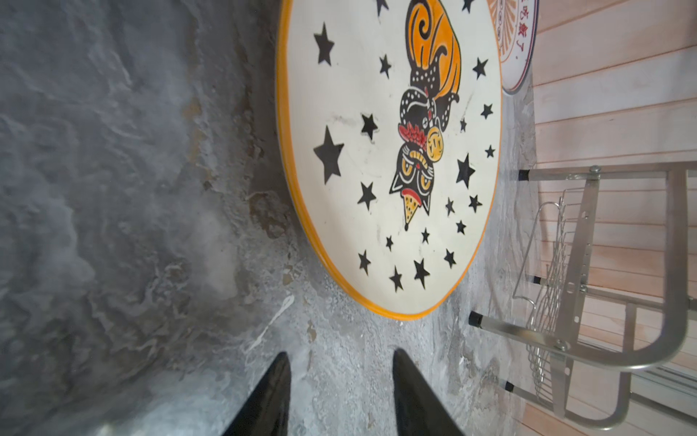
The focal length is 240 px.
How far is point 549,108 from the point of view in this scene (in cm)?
40.7

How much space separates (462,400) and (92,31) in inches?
16.37

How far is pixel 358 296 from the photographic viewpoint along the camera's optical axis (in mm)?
112

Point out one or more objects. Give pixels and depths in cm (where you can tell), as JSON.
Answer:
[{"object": "cream star plate", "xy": [388, 151], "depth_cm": 14.1}, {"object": "dish rack", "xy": [675, 264]}]

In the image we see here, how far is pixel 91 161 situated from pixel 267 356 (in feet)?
0.307

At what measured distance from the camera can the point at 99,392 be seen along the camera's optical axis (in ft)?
0.246

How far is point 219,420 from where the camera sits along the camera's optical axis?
3.99 inches

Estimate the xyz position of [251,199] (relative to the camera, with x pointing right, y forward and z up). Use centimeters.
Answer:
(-3.7, 10.0, 1.0)

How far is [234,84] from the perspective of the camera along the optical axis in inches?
3.61

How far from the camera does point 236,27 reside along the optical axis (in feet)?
0.295

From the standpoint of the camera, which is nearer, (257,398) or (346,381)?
(257,398)

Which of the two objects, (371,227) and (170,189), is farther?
(371,227)

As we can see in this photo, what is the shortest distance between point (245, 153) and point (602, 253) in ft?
2.463

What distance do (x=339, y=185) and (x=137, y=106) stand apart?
0.075m

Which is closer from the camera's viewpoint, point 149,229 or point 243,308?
point 149,229

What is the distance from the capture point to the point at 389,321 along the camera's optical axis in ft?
0.585

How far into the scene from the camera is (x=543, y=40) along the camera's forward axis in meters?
0.356

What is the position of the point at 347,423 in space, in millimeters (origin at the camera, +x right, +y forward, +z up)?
(4, 158, -121)
